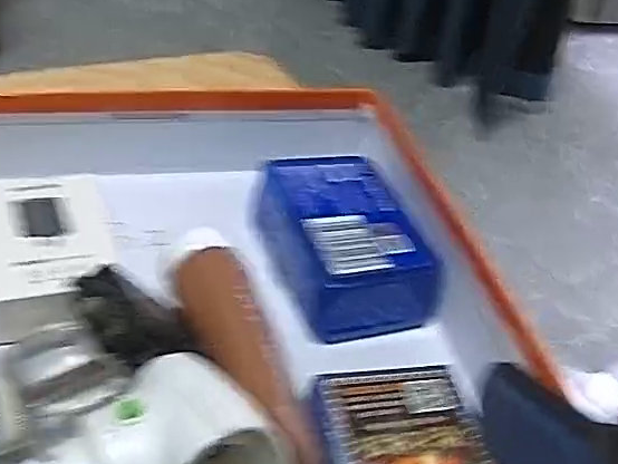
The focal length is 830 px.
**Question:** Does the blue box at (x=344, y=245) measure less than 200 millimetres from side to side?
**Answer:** Yep

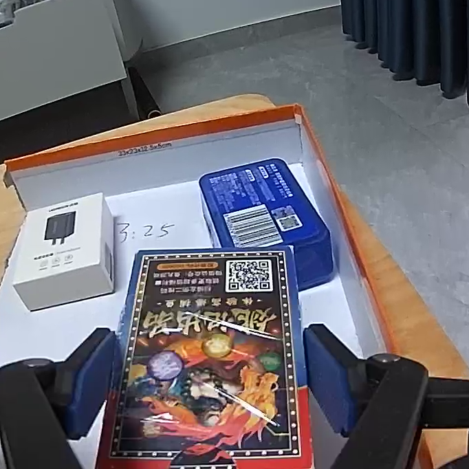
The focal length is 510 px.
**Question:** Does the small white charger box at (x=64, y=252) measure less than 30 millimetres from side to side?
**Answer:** Nope

